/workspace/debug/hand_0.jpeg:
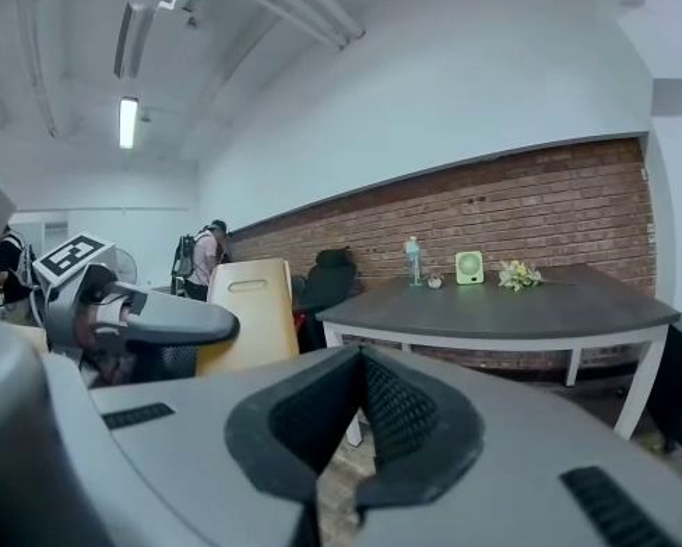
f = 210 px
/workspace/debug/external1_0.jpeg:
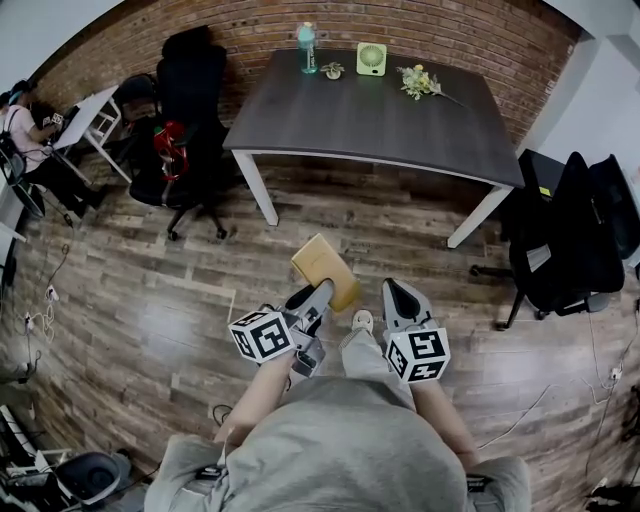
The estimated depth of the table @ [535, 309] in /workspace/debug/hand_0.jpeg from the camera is 49.8 cm.
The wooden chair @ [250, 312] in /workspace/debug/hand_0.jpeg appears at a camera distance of 19.0 cm.
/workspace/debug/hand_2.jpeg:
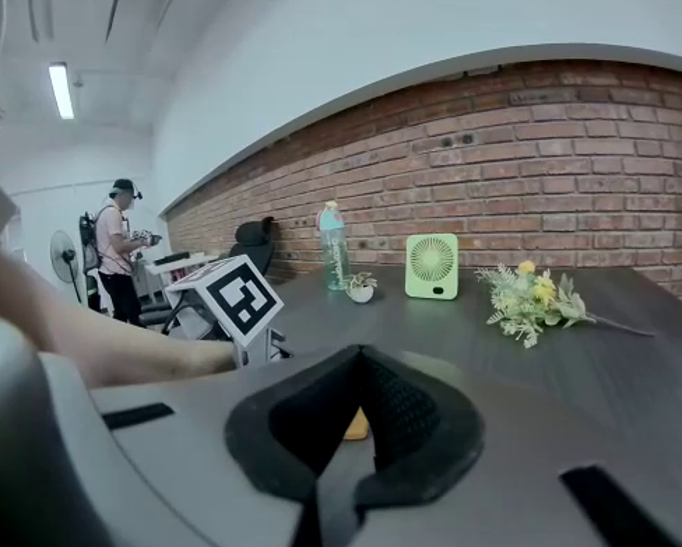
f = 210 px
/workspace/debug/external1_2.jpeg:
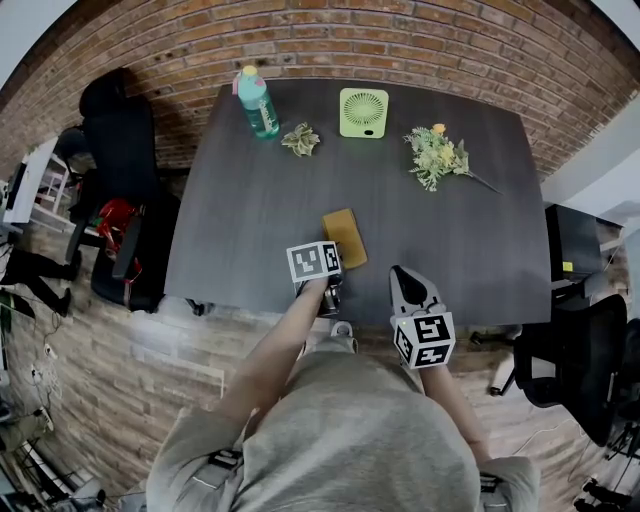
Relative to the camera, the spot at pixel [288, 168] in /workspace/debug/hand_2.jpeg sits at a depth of 105.4 cm.
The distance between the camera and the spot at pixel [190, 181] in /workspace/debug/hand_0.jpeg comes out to 366.8 cm.
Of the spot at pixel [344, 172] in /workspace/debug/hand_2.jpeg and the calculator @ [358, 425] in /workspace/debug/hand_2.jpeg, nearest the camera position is the calculator @ [358, 425] in /workspace/debug/hand_2.jpeg.
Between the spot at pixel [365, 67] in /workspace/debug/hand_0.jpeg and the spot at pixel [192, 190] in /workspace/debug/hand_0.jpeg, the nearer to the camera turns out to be the spot at pixel [365, 67] in /workspace/debug/hand_0.jpeg.
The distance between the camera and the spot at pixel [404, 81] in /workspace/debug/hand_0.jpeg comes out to 103.5 cm.
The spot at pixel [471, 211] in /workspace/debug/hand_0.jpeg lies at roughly 109.8 cm from the camera.
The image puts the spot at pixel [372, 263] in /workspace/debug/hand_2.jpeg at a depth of 91.0 cm.
